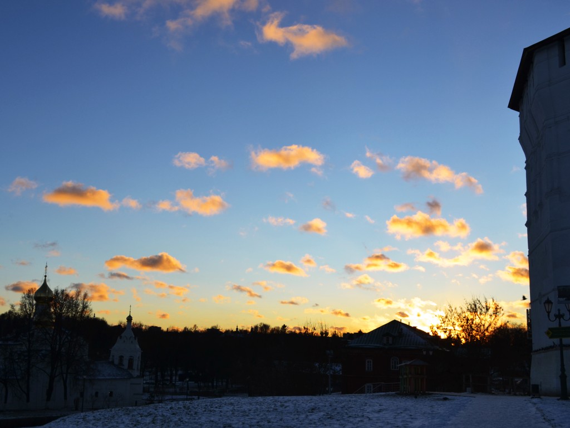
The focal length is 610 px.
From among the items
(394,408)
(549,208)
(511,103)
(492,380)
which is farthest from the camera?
(492,380)

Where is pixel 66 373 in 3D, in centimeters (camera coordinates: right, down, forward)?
(-2708, 1977, 7538)

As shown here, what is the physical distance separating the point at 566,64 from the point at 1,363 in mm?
68576

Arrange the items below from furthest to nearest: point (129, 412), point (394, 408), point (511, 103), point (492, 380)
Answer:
point (492, 380) > point (511, 103) > point (129, 412) > point (394, 408)

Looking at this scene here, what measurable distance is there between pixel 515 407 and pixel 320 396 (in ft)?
43.8

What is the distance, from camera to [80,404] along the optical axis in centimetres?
7700

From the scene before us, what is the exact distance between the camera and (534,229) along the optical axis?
1678 inches

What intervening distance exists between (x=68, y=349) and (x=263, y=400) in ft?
168

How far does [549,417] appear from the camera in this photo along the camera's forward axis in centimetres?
2144

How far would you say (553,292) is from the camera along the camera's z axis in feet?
119

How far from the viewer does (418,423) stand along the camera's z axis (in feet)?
69.4

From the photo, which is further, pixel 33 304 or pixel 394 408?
pixel 33 304

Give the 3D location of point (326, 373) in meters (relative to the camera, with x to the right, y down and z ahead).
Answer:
(5.44, 20.93, 79.81)

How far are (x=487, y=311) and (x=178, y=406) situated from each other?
1649 inches

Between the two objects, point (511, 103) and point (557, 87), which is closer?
point (557, 87)

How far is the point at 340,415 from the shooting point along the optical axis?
80.4 ft

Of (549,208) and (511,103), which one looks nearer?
(549,208)

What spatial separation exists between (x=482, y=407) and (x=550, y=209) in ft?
55.3

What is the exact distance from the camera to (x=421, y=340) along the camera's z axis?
244ft

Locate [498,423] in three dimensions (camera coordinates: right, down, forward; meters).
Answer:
(7.23, 7.08, 20.59)

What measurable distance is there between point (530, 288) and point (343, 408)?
23.7 metres

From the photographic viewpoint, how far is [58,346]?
7625 centimetres

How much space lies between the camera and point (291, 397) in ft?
112
